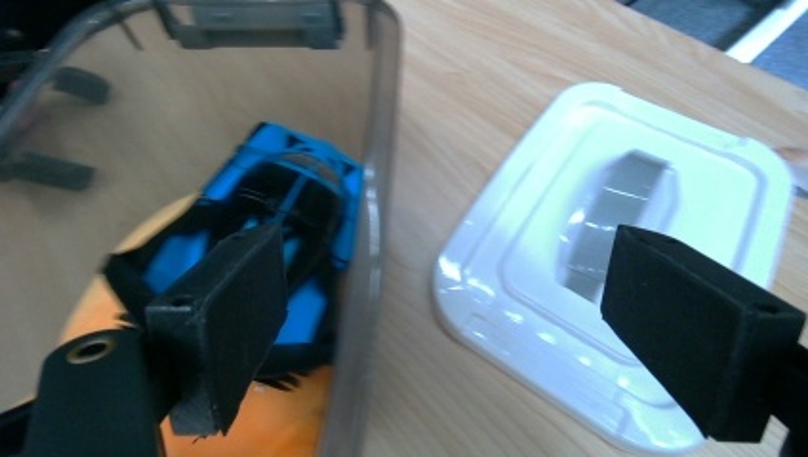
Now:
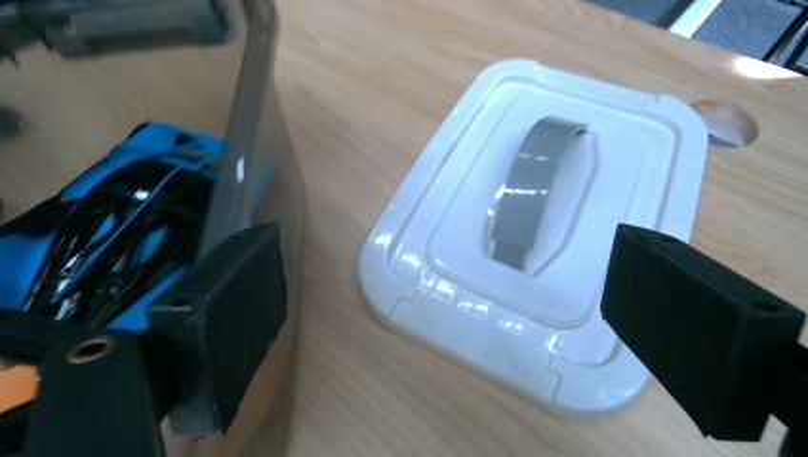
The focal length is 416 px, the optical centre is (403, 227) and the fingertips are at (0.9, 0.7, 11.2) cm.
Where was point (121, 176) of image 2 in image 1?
[251, 178]
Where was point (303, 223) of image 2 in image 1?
[383, 228]
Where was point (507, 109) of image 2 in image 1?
[587, 134]
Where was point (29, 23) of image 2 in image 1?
[157, 10]
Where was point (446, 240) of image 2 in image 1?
[520, 262]
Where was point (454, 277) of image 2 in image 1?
[526, 299]
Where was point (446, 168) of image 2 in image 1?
[523, 188]
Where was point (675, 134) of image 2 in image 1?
[758, 180]
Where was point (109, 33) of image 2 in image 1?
[225, 26]
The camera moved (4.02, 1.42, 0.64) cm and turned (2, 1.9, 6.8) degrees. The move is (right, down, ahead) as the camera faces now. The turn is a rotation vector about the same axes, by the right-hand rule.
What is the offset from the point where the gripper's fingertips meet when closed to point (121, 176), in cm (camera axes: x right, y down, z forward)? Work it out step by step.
Same point in image 1: (251, 178)
Lens distortion: small
Without the rotation = (251, 178) rotated by (-2, -1.9, -6.8) degrees = (232, 211)
Parallax in x = 232 - 121 = 111 px
Pixels from centre = 232 - 403 = -171 px
Depth = (focal length * move right - pixels from centre * move ahead) / parallax = (416 * 4.02 - (-171) * 0.64) / 111 = (1672.32 - (-109.44)) / 111 = 1781.76 / 111 = 16.1 cm
Right of the camera ≈ -11.1 cm
Down from the camera ≈ -2.0 cm
From the fingertips = (right, down, depth) - fingertips = (-11.1, -2.0, 16.1) - (0.9, 0.7, 11.2) = (-12.0, -2.7, 4.9) cm
Is that point where the fingertips would close? no
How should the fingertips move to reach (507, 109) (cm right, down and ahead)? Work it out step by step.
Same point in image 1: (587, 134)
Lens distortion: small
Without the rotation = (587, 134) rotated by (-2, -1.9, -6.8) degrees = (558, 130)
Parallax in x = 558 - 507 = 51 px
Pixels from centre = 558 - 403 = 155 px
Depth = (focal length * move right - pixels from centre * move ahead) / parallax = (416 * 4.02 - 155 * 0.64) / 51 = (1672.32 - 99.2) / 51 = 1573.12 / 51 = 30.8 cm
Right of the camera = (x - centre x) * depth / focal length = (507 - 403) * 30.8 / 416 = 7.7 cm
Down from the camera = (y - centre y) * depth / focal length = (109 - 227) * 30.8 / 416 = -8.7 cm
From the fingertips = (right, down, depth) - fingertips = (7.7, -8.7, 30.8) - (0.9, 0.7, 11.2) = (6.8, -9.4, 19.6) cm
Is that point where the fingertips would close? no
